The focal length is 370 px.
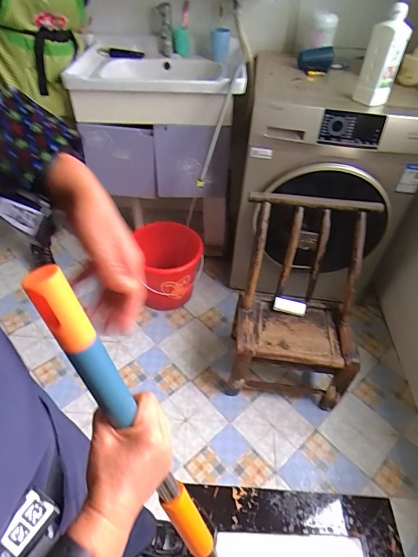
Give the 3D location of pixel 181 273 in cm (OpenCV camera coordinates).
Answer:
(-10.8, -1.9, 145.2)

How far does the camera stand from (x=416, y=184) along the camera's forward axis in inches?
47.29

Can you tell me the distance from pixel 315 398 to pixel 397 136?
90.0cm

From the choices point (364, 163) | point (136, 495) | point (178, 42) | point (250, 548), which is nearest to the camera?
point (136, 495)

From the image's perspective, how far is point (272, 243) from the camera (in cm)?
151.3

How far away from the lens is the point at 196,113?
1.313 metres

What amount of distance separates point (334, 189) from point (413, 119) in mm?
287

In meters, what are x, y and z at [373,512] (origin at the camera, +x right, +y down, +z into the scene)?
(0.487, 0.693, 1.095)

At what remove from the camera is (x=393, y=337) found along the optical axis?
1576 mm

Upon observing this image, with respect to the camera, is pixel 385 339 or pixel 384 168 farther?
pixel 385 339

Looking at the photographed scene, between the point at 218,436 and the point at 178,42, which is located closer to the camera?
the point at 218,436

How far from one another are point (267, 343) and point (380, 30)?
37.10 inches

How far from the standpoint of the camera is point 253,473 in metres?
1.152

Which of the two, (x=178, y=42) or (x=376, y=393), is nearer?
(x=376, y=393)

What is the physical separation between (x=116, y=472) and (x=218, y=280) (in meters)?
1.445

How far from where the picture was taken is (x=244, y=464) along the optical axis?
46.21 inches

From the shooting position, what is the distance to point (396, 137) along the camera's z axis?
1109 millimetres

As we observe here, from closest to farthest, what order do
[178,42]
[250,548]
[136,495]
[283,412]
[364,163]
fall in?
[136,495], [250,548], [364,163], [283,412], [178,42]

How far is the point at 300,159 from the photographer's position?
3.995 ft

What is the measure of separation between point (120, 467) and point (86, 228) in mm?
215

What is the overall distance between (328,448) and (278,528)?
0.965ft

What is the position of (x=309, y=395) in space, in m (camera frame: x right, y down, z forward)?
(0.357, 0.416, 1.313)

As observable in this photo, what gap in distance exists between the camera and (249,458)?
46.81 inches
